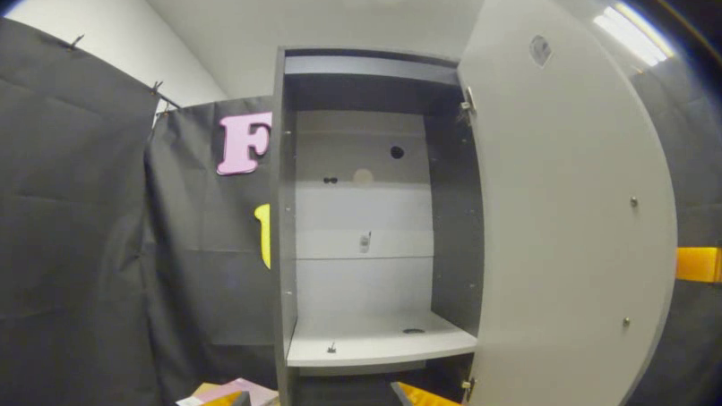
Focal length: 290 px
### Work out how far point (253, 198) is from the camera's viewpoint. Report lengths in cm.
110 centimeters

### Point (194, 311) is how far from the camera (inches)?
36 inches

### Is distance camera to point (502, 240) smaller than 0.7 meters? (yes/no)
yes

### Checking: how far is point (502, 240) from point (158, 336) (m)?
1.27 meters

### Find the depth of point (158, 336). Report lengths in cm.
85 centimeters

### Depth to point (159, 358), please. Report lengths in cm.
82 centimeters

